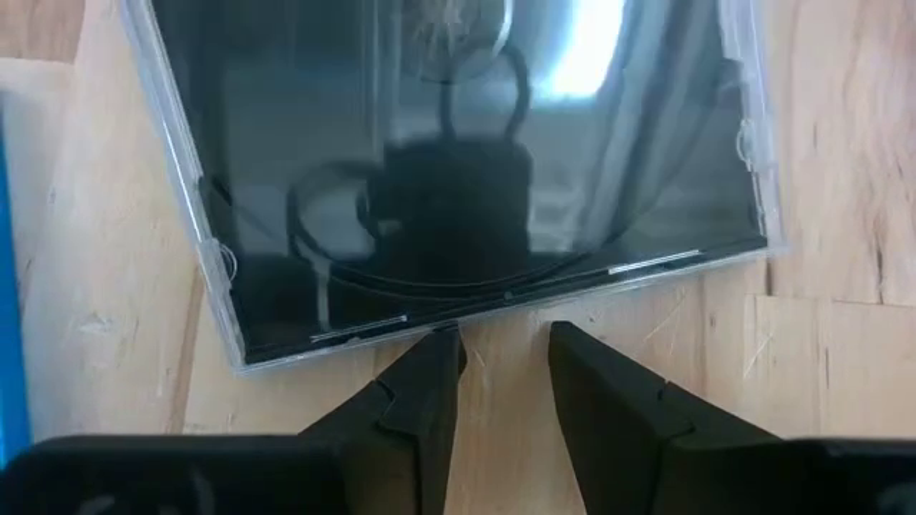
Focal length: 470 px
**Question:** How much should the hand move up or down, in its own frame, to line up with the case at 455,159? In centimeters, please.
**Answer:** Up 4.1cm.

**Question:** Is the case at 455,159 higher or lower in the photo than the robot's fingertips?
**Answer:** Higher.

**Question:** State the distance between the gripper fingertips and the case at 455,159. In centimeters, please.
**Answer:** 4.3cm.

